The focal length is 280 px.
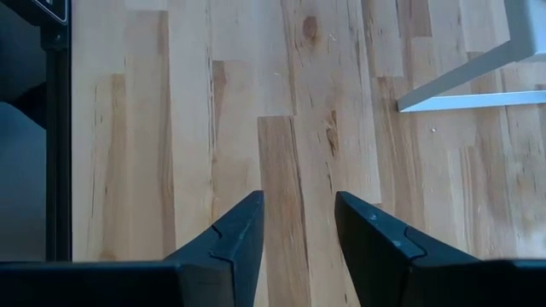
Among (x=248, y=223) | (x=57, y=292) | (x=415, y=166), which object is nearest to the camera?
(x=57, y=292)

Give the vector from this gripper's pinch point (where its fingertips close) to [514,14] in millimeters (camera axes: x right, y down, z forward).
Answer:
(140, -107, 65)

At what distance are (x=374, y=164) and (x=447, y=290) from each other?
0.276 meters

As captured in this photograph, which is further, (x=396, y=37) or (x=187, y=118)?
(x=396, y=37)

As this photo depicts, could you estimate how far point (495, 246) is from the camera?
32.0 cm

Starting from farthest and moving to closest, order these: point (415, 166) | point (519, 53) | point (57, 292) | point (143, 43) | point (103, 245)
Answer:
1. point (415, 166)
2. point (143, 43)
3. point (103, 245)
4. point (519, 53)
5. point (57, 292)

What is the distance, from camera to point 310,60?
312mm

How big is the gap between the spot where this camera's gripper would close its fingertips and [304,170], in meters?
0.191

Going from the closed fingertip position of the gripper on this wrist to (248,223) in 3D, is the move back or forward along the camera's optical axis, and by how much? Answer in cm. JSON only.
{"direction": "back", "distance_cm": 3.4}

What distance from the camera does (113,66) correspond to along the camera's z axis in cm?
28.3

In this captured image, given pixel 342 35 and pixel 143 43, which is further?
pixel 342 35

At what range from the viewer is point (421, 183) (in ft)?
1.036

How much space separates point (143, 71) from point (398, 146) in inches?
11.44

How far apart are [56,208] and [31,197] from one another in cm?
2.5

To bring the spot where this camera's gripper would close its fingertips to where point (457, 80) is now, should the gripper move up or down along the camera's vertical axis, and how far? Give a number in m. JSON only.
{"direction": "up", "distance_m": 0.080}

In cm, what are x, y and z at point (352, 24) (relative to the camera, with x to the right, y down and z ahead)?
(8.8, -15.2, 32.3)

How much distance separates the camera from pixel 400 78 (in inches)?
12.79

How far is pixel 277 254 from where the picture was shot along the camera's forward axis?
287 millimetres

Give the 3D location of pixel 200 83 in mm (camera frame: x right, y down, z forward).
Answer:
(-81, -75, 293)

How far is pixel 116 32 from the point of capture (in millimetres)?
286

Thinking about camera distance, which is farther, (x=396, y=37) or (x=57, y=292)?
(x=396, y=37)

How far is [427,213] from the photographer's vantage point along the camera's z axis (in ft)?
1.028

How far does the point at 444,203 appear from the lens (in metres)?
0.317

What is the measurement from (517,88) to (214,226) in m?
0.432

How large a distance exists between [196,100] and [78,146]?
0.404ft

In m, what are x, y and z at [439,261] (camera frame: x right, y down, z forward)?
(0.033, 0.022, 0.056)

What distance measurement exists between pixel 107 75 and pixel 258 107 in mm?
158
